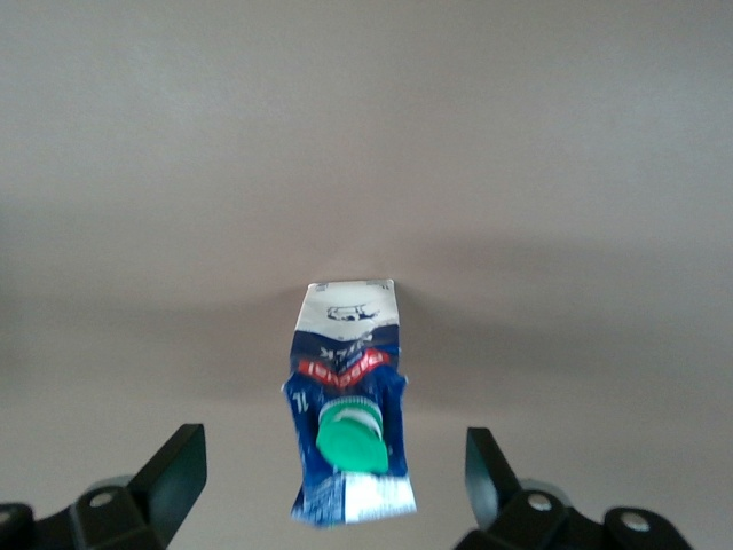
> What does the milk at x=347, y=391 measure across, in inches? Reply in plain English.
To grasp the milk at x=347, y=391, the gripper must open about 2.3 in.
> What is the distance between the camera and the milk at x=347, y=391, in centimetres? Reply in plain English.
The milk at x=347, y=391 is at a depth of 23.3 cm.
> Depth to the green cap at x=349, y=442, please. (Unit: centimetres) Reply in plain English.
From where the picture was taken, the green cap at x=349, y=442 is about 21.2 cm away.
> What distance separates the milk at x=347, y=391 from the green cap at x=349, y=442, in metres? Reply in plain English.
The distance of the milk at x=347, y=391 from the green cap at x=349, y=442 is about 0.029 m.
